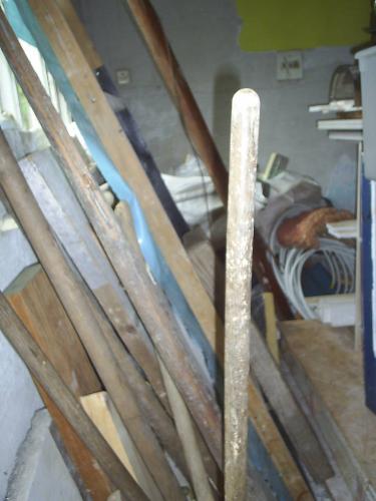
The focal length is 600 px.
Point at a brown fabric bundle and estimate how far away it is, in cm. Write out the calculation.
Position in the image: (309, 226)
Endpoints: (278, 240), (348, 210)
Size in pixels = √((348 - 278)² + (240 - 210)²) = 76 px
Real size ≈ 31.2 cm
Distance from the camera = focal length · real size / size in pixels = 600 · 31.2 / 76 = 246.3 cm
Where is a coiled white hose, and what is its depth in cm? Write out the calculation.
Position in the image: (300, 257)
Endpoints: (269, 245), (354, 286)
Size in pixels = √((354 - 269)² + (286 - 245)²) = 94 px
Real size ≈ 38.9 cm
Distance from the camera = focal length · real size / size in pixels = 600 · 38.9 / 94 = 248.3 cm
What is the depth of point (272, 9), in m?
2.858
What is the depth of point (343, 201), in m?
3.083
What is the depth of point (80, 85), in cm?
159.4
